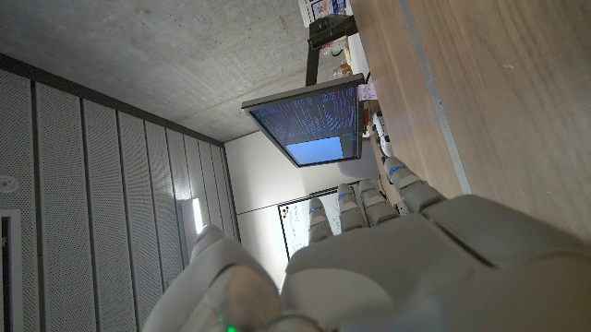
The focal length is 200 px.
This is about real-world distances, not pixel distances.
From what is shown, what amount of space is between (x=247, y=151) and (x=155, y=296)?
158.8 cm

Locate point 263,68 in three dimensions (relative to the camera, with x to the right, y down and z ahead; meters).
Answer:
(-0.246, -0.740, 1.530)

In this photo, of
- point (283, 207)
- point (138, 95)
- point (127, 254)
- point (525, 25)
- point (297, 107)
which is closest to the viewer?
point (525, 25)

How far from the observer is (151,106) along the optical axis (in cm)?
162.8

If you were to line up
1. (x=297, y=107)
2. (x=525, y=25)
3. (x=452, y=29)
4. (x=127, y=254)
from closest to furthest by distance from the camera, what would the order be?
(x=525, y=25)
(x=452, y=29)
(x=297, y=107)
(x=127, y=254)

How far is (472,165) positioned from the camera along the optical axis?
209 millimetres

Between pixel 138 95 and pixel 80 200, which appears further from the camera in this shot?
pixel 138 95

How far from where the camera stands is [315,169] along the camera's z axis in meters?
2.255

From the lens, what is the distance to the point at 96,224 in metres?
1.168

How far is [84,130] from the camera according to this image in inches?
48.35

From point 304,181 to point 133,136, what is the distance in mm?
1542

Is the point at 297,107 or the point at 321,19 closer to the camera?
the point at 297,107

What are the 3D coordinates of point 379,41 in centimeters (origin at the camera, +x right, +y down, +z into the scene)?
(16.1, -24.2, 39.8)

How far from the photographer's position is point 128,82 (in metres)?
1.333

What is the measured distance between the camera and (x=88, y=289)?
1.061m

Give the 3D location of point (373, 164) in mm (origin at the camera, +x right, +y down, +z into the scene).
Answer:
(589, -82, 1566)

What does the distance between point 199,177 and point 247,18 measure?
144.1 centimetres

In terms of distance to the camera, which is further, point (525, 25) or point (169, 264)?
point (169, 264)

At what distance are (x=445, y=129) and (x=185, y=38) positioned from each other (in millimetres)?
1369

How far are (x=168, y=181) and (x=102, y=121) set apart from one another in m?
0.562

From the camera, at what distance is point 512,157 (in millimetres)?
158

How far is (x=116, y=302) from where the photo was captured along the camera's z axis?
3.818 ft

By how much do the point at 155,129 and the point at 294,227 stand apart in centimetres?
148.3
